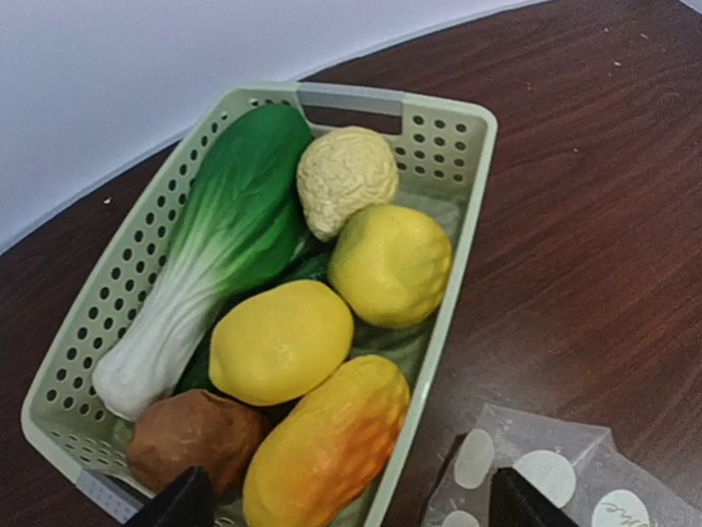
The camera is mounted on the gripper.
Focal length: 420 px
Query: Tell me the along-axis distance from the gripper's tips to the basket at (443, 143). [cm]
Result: 22.6 cm
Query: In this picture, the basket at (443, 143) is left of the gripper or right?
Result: right
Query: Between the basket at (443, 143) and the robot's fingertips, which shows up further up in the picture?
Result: the basket at (443, 143)
